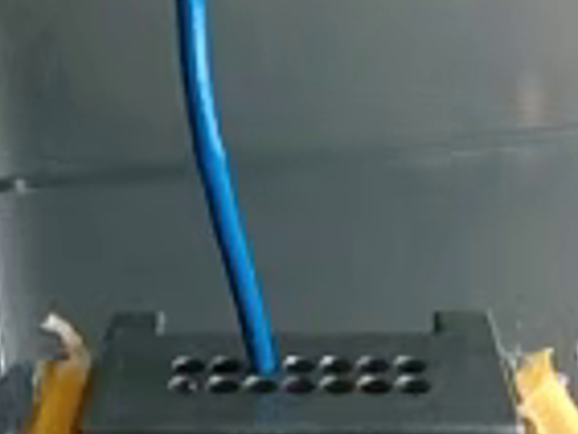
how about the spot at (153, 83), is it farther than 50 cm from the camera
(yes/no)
no
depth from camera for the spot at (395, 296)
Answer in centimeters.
30.1
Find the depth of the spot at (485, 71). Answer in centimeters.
28.6
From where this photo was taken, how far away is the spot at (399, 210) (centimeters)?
29.7
